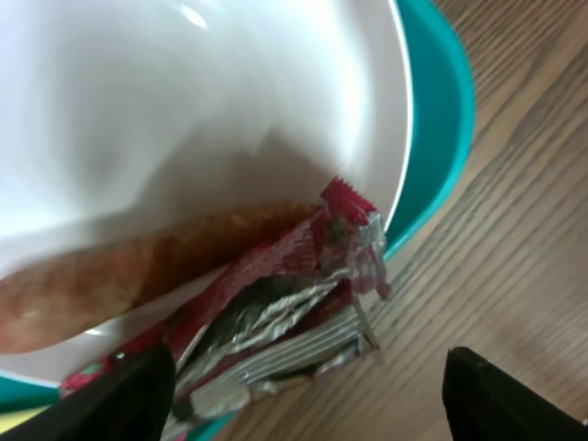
d(the surface at (x=478, y=67), the surface at (x=44, y=42))	147 mm.
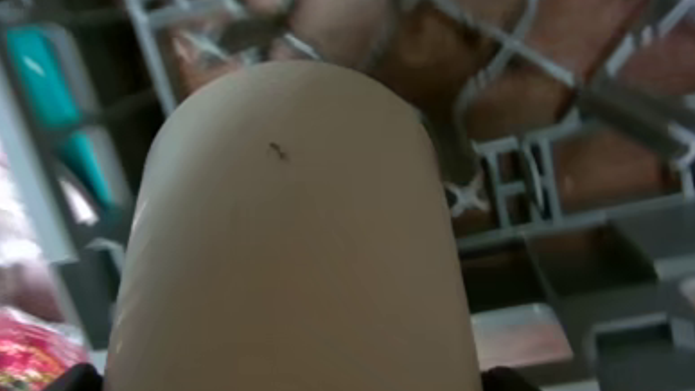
d(the surface at (x=13, y=88), the surface at (x=180, y=196))	80 mm.
